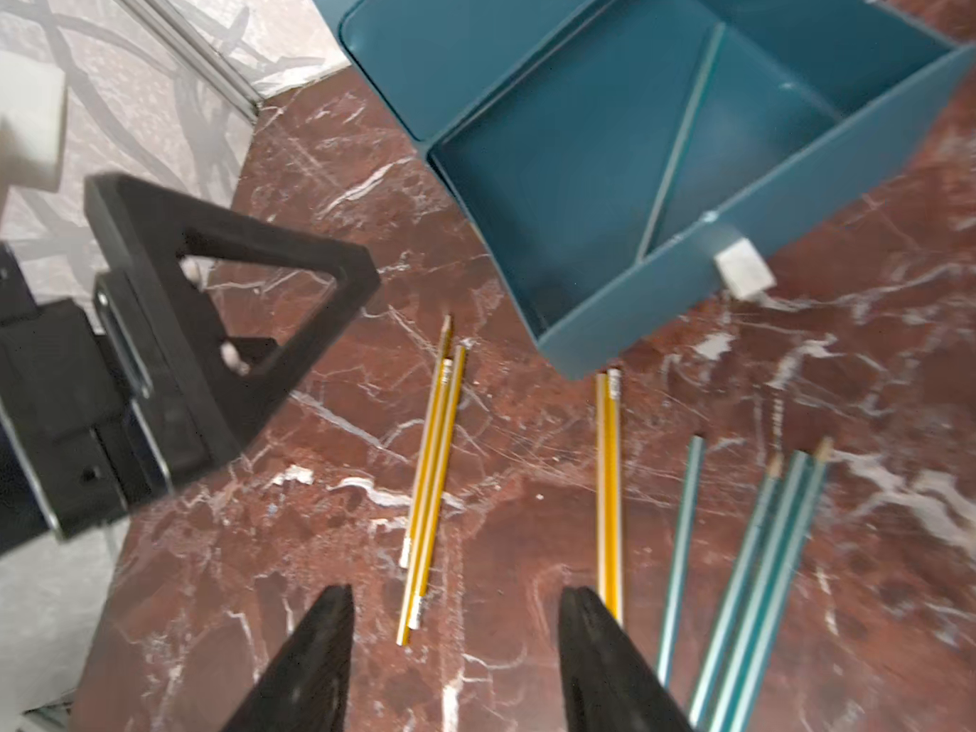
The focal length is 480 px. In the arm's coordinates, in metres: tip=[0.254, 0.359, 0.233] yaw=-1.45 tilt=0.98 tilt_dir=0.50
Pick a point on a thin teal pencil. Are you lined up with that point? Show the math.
Thin teal pencil: pixel (678, 568)
Spot straight below the gripper: (646, 578)
Error right in the image ≈ 0.018 m
Error up in the image ≈ 0.005 m
Image right, in the arm's axes = (cos(yaw), sin(yaw)) = (cos(-1.45), sin(-1.45)) = (0.121, -0.993)
Image up, in the arm's axes = (-sin(yaw), cos(yaw)) = (0.993, 0.121)
Move = error right × image right + error up × image up = 0.018 × (0.121, -0.993) + 0.005 × (0.993, 0.121) = (0.007, -0.017) m
Target = tip + move = (0.254, 0.359) + (0.007, -0.017) = (0.261, 0.342) m
Length of the move = √(0.007² + (-0.017)²) = 0.018 m
Lined up (within 0.02 m)? 0.018 < 0.02, so yes
